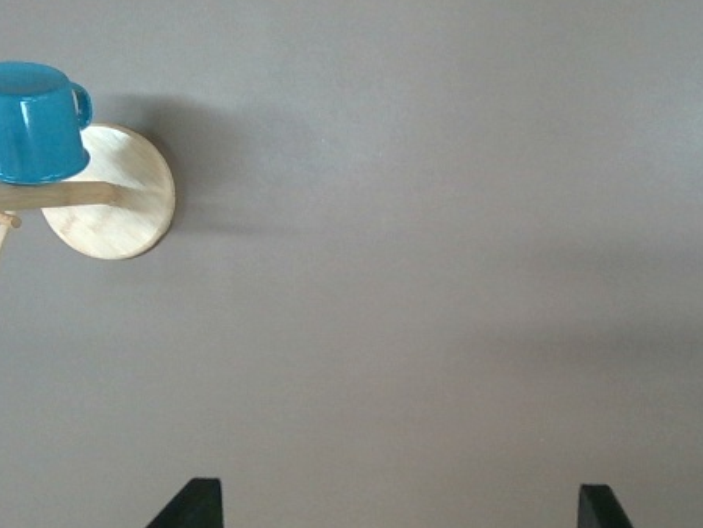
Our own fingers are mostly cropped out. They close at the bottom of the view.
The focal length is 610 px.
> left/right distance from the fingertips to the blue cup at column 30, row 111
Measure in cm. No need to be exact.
left 28 cm
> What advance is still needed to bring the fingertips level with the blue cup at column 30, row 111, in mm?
around 278 mm
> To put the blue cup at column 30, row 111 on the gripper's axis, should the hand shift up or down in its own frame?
up
